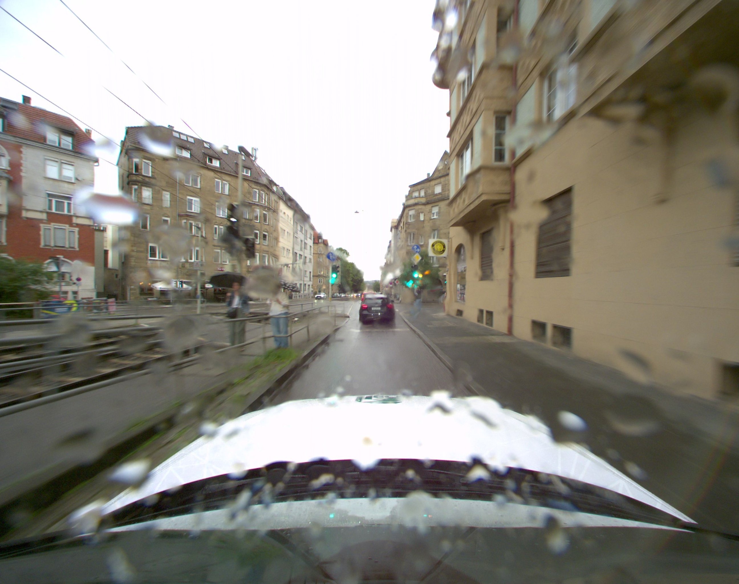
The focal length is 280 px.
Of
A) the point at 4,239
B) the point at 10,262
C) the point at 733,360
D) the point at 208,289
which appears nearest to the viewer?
the point at 733,360

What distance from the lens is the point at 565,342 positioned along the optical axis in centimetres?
663

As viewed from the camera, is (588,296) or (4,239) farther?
(4,239)

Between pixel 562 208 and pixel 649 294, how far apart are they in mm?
2963

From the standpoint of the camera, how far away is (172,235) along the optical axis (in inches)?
1423

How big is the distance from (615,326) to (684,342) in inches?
43.7

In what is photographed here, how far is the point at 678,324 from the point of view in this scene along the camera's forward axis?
3.91m

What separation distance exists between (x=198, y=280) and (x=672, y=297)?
44814 mm

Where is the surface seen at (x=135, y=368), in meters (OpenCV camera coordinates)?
(-4.90, 1.57, 5.66)

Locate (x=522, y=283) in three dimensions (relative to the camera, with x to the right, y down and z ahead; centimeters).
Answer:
(435, -21, 812)

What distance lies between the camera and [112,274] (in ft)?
163

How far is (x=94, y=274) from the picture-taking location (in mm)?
31035

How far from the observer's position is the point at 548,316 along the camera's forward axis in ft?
22.6

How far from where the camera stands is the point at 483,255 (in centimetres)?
1132

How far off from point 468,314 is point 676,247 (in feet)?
29.8

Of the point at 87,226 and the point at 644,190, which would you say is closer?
the point at 644,190

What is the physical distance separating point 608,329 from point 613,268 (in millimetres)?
1104

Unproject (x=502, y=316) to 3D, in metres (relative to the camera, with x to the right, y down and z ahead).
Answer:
(4.32, 0.86, 9.37)

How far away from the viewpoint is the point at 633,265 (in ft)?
15.1

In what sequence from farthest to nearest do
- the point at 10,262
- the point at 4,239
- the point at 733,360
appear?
the point at 4,239
the point at 10,262
the point at 733,360

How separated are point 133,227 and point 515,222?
42.0m

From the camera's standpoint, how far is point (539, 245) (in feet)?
24.1

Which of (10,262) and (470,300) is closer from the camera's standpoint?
(470,300)
